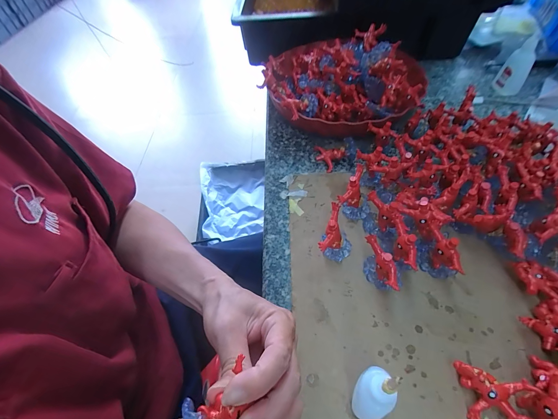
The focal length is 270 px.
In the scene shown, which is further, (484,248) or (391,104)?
(391,104)

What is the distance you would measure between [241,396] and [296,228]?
0.192m

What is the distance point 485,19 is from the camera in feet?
1.768

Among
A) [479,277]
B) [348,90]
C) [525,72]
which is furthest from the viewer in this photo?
[525,72]

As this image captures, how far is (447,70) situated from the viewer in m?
0.510

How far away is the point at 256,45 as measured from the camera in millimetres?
512

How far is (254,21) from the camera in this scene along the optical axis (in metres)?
0.487

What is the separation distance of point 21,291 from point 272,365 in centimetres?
15.4

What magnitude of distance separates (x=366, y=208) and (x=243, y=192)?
2.781 ft

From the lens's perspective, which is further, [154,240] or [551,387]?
[154,240]

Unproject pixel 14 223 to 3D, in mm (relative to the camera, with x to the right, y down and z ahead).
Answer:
(-163, 9, 168)

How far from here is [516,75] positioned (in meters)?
0.440

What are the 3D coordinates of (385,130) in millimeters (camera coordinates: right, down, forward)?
(138, -102, 355)

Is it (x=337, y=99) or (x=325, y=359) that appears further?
(x=337, y=99)

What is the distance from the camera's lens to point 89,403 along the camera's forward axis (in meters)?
0.197

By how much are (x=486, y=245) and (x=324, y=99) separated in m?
0.261

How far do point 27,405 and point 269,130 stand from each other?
0.389m

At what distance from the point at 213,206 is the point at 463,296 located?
37.02 inches

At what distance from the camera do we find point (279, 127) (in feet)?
1.437

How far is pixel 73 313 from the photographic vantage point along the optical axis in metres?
0.194

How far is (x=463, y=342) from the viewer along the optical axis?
23.7cm

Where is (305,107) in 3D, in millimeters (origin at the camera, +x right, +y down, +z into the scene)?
(36, -141, 377)

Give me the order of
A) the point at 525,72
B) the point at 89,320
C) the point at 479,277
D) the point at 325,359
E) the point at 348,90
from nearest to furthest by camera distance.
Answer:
the point at 89,320
the point at 325,359
the point at 479,277
the point at 348,90
the point at 525,72
